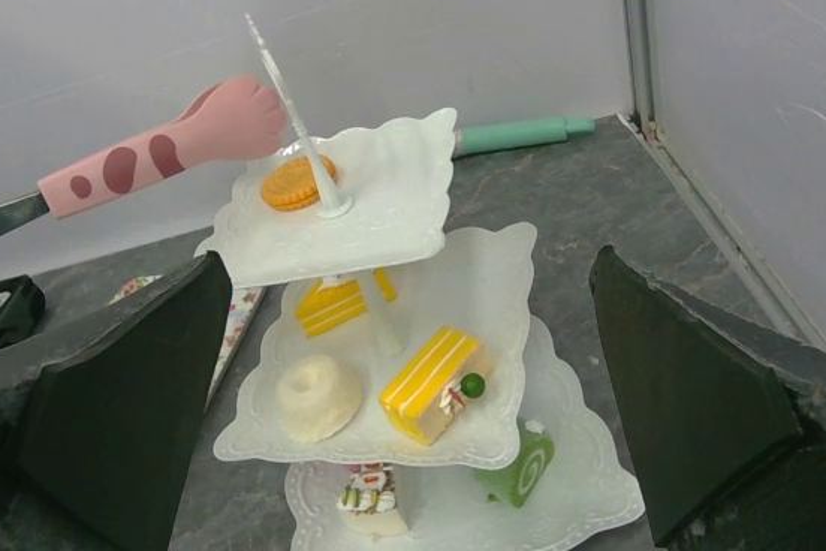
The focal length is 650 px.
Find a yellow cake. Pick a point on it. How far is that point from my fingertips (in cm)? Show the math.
Where the fingertips would meet: pixel (408, 267), depth ≈ 15.0 cm
Yellow cake: pixel (439, 382), depth ≈ 37.3 cm
Ahead = object depth - fingertip depth = 37.3 - 15.0 = 22.3 cm
Right of the fingertips ≈ 1.5 cm
Down from the fingertips ≈ 9.2 cm
Distance = √(ahead² + right² + down²) = √(22.3² + 1.5² + 9.2²) = 24.2 cm
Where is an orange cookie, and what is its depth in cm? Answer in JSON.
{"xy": [289, 190], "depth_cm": 39.1}
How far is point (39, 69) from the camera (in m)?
0.795
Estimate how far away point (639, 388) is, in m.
0.121
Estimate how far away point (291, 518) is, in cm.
50.7
